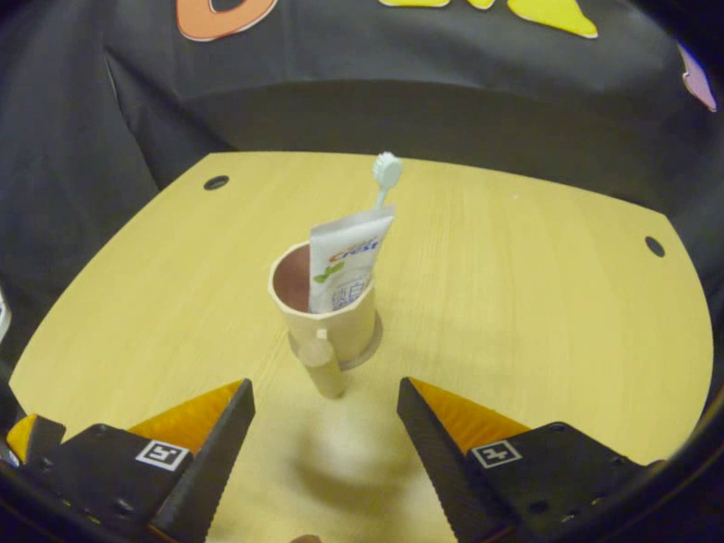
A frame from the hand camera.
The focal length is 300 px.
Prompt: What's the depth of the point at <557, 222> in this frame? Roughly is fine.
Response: 33 cm

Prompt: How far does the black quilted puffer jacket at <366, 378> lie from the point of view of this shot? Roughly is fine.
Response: black quilted puffer jacket not found

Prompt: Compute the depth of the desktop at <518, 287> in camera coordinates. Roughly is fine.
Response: 27 cm

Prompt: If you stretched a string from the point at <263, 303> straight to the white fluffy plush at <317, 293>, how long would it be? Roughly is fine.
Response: not in view

